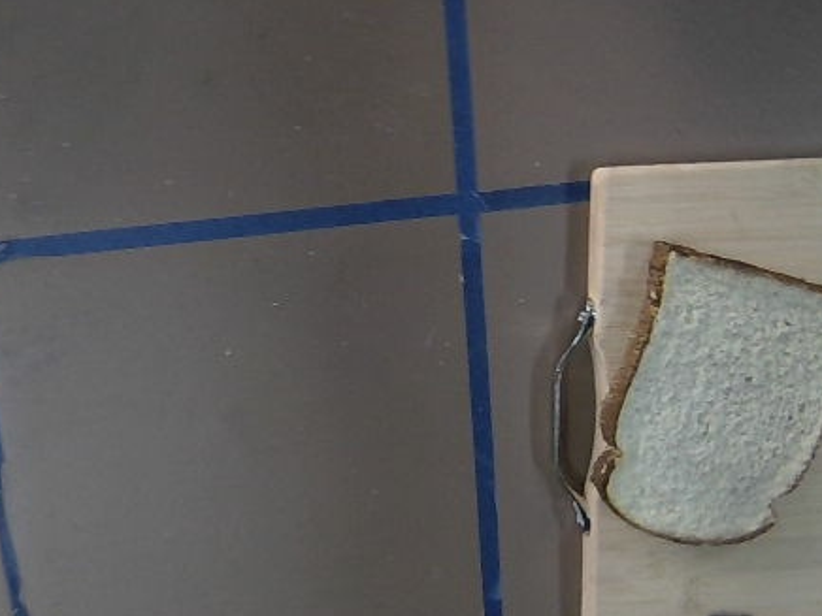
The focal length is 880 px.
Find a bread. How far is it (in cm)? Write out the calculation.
Position in the image: (743, 355)
Opposite edges: (678, 539), (768, 271)
Size in pixels = √((768 - 678)² + (539 - 271)²) = 283 px
Actual size ≈ 13.2 cm
Distance from the camera = focal length · actual size / size in pixels = 880 · 13.2 / 283 = 41.0 cm
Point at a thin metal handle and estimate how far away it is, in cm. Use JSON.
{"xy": [587, 313], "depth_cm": 41.9}
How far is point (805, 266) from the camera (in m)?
0.408
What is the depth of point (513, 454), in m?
0.438
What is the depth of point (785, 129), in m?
0.409
